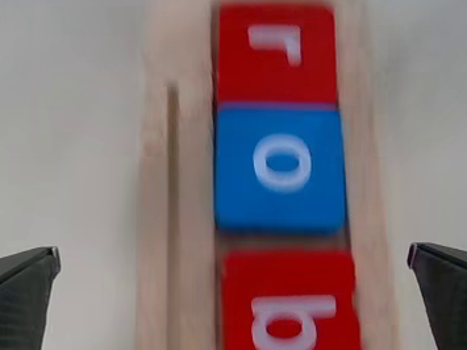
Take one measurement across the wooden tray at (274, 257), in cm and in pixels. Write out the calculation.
True size ≈ 6.1 cm
Endpoints: (140, 257), (388, 257)
Apparent size = 388 - 140 = 248 px
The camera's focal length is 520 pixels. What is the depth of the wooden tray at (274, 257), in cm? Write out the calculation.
Depth = focal length × true size / apparent size = 520 × 6.1 / 248 = 12.8 cm
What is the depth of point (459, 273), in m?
0.086
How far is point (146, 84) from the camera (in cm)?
14.4
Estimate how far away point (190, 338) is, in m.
0.123
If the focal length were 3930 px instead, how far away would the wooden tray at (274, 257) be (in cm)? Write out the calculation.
Depth = focal length × true size / apparent size = 3930 × 6.1 / 248 = 96.7 cm
